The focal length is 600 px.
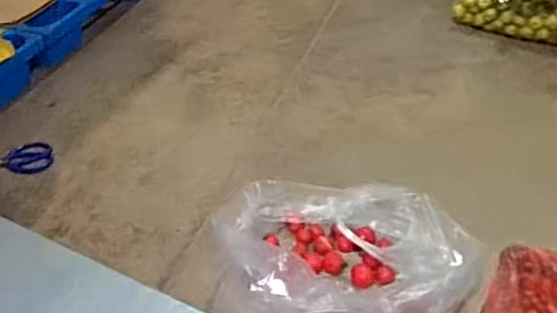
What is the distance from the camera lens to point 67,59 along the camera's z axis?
169.7cm

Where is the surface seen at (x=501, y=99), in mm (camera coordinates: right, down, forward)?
(513, -142, 1574)

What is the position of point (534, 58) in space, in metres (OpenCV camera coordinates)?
(0.667, -0.272, 1.782)

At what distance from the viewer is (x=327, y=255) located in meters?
1.118

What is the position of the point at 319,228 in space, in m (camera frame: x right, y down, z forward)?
(0.068, 0.131, 1.169)

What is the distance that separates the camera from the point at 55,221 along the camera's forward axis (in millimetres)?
1163

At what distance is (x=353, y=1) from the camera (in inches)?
77.93

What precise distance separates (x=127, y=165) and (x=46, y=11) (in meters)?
0.613

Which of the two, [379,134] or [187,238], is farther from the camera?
[379,134]

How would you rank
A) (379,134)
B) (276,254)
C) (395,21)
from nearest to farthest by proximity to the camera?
(276,254) < (379,134) < (395,21)

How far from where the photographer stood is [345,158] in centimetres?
139.0

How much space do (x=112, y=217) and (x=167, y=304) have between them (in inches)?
16.40

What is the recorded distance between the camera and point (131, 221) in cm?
117.1

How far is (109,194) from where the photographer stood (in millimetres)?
1223

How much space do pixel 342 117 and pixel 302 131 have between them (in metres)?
0.110

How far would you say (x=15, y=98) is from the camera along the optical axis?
4.865 ft

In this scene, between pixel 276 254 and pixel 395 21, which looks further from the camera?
pixel 395 21

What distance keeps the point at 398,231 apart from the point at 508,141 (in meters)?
0.459

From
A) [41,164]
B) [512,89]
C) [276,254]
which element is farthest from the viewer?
[512,89]

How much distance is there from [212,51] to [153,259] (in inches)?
30.62

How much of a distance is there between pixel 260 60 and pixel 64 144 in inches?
24.49

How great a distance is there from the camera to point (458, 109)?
5.019 ft

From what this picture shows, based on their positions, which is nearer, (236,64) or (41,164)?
(41,164)
